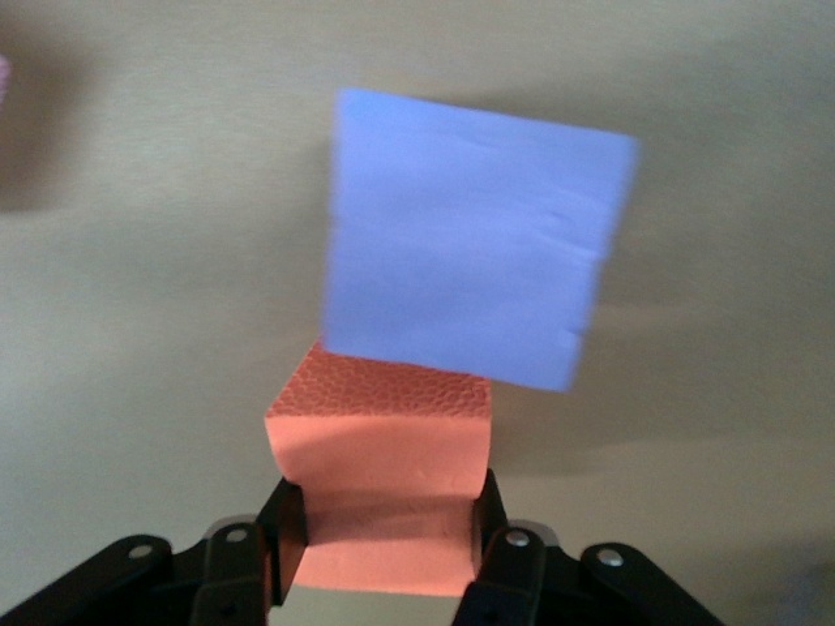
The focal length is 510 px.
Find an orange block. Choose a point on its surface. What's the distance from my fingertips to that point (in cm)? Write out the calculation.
Where the fingertips would meet: at (389, 509), depth ≈ 16.4 cm
Orange block: at (384, 442), depth ≈ 13.3 cm
Ahead = object depth - fingertip depth = 13.3 - 16.4 = -3.1 cm
Right of the fingertips ≈ 0.0 cm
Down from the fingertips ≈ -3.0 cm
Distance = sqrt(ahead^2 + right^2 + down^2) = sqrt((-3.1)^2 + 0.0^2 + (-3.0)^2) = 4.3 cm
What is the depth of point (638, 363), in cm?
17.7
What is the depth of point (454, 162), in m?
0.102
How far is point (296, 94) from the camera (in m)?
0.156
